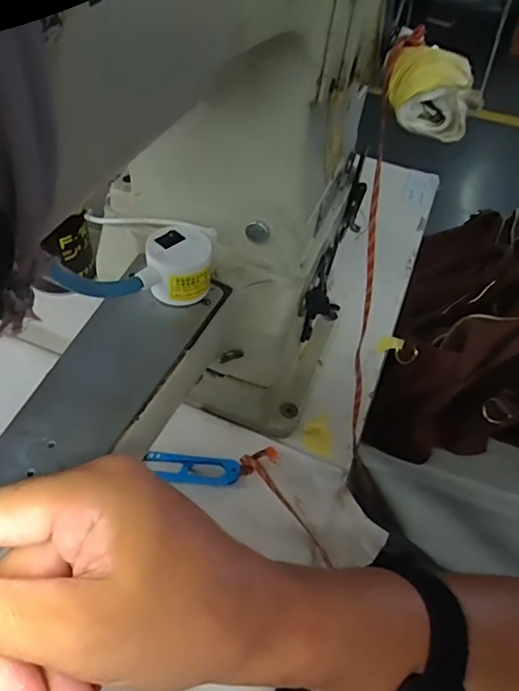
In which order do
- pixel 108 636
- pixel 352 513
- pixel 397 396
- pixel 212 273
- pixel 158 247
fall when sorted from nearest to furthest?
pixel 108 636 < pixel 158 247 < pixel 212 273 < pixel 352 513 < pixel 397 396

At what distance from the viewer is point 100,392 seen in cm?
25.3

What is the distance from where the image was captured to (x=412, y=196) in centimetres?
66.8

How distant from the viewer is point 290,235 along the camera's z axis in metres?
0.31

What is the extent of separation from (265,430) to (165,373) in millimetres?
169

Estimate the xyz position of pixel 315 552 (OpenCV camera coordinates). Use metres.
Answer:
(0.038, 0.140, 0.346)

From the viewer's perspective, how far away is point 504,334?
517 millimetres

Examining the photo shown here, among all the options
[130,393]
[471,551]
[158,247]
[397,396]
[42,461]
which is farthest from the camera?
[471,551]

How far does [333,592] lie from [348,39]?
25.6 cm

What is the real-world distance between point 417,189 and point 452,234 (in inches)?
4.60

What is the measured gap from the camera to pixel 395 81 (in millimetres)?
242

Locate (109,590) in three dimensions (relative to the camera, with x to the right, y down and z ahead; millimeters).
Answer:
(-49, 80, 166)

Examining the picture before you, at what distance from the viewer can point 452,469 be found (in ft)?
2.15

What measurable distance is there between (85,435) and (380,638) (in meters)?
0.15

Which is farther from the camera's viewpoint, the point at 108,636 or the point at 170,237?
the point at 170,237

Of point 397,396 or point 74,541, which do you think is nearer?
point 74,541

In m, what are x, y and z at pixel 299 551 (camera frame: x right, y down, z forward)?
(0.027, 0.140, 0.348)

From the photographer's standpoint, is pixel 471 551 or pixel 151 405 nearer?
pixel 151 405

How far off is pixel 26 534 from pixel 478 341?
45.1 centimetres

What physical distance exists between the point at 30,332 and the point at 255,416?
21.3 cm

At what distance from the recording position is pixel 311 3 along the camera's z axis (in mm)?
208

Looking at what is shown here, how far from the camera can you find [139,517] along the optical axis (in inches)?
6.98

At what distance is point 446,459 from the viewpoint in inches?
26.26
